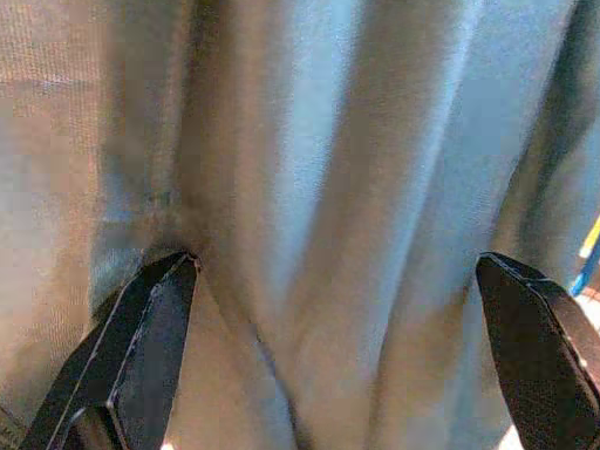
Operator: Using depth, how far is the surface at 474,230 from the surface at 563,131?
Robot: 0.029 meters
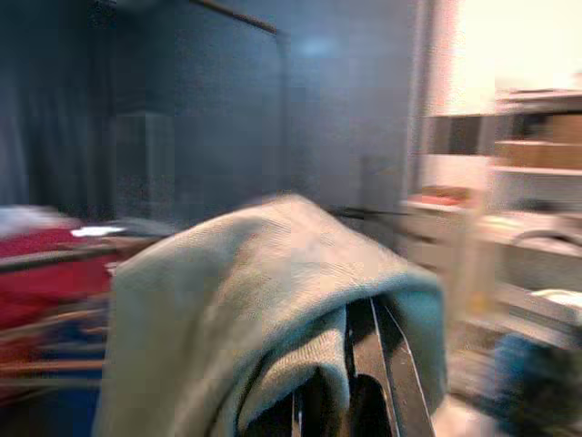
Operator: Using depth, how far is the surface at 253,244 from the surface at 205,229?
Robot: 0.019 meters
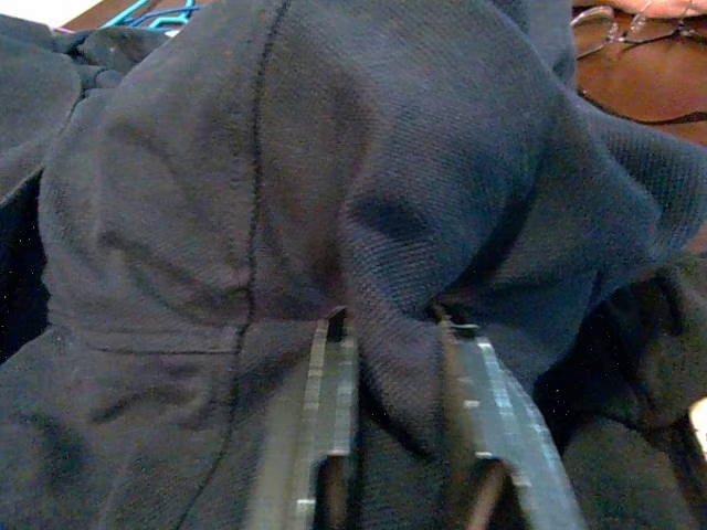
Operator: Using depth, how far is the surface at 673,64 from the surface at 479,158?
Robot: 0.375 meters
